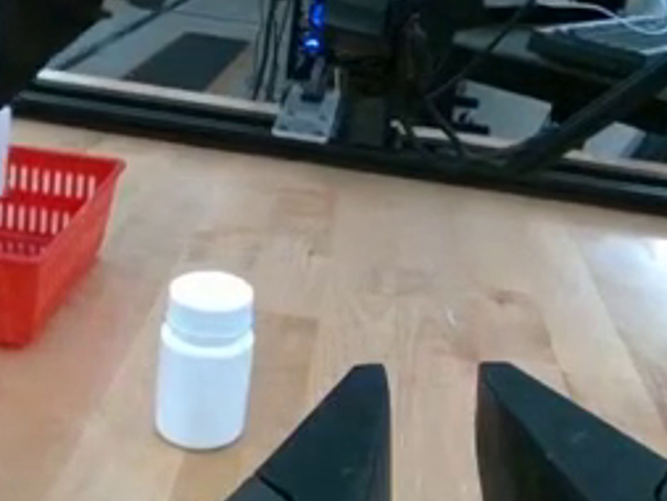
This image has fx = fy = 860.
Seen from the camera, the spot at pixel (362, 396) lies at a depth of 4 in.
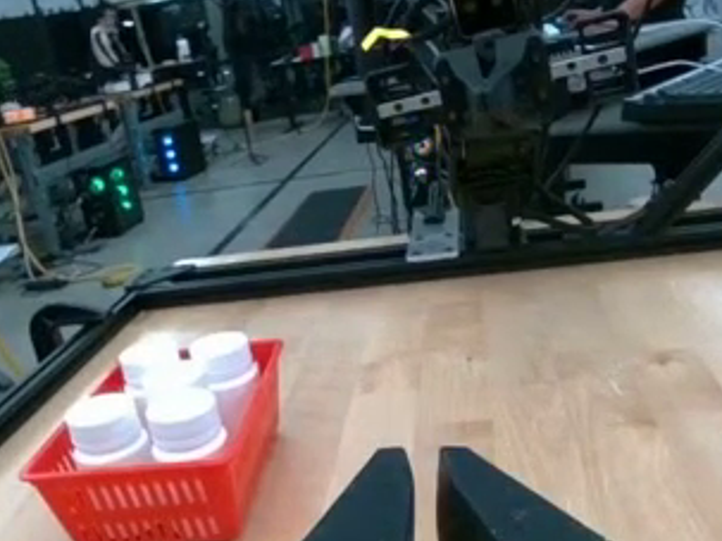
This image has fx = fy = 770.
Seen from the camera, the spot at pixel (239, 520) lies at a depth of 15 in.
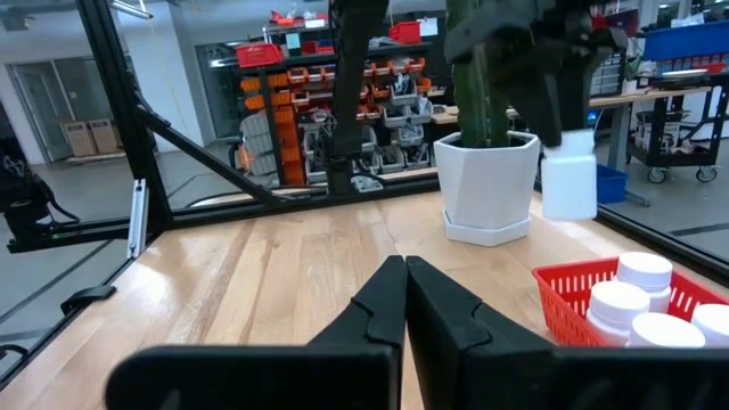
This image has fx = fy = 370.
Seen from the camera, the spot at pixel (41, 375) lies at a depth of 14 in.
